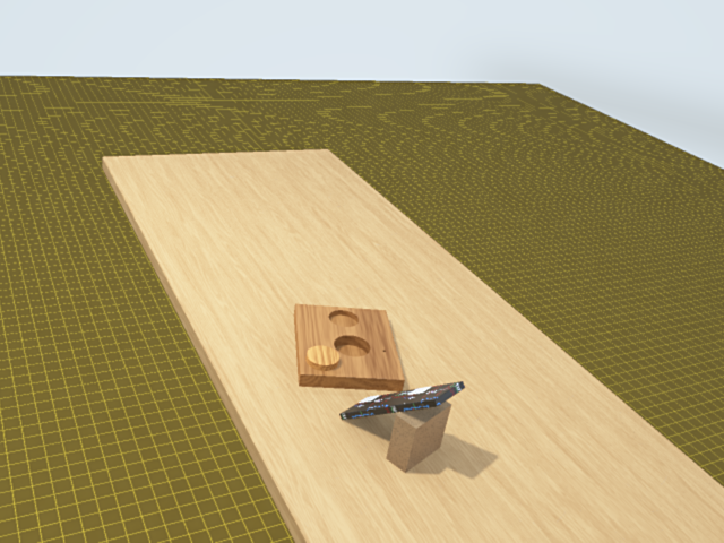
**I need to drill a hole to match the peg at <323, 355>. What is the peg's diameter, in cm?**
approx. 4.6 centimeters

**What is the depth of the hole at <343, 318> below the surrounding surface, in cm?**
approx. 1.0 centimeters

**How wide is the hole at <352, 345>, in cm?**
approx. 5.4 centimeters

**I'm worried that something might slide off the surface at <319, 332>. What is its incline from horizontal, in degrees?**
approx. 0°

